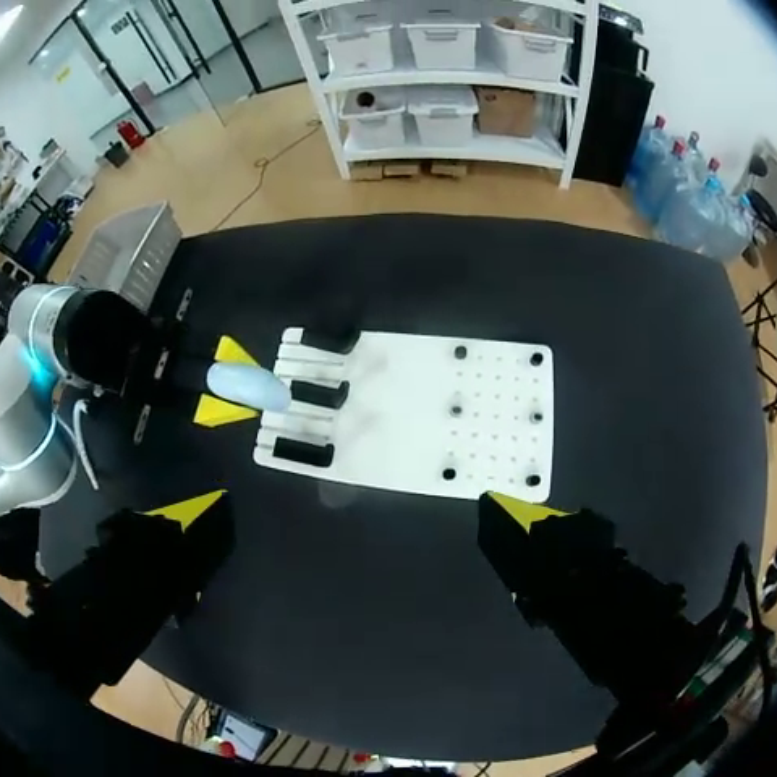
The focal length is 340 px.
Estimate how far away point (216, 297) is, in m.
0.44
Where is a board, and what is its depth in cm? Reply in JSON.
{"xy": [496, 450], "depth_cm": 29.9}
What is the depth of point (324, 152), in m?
1.71
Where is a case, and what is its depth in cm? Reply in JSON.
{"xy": [251, 389], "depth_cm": 19.5}
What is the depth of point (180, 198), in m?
1.88
